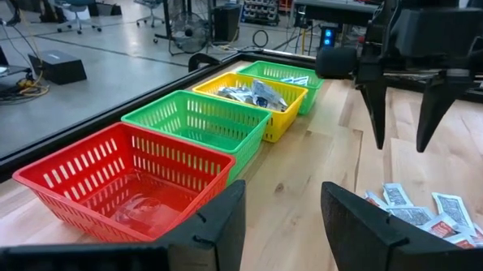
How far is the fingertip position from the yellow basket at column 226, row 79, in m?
0.435 m.
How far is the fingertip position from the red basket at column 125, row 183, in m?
0.265 m.
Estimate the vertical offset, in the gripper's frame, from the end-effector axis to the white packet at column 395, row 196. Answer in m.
Down 0.113 m.
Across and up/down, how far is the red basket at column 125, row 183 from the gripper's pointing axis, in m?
Left 0.173 m, down 0.092 m.
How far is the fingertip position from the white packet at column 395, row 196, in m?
0.268 m.
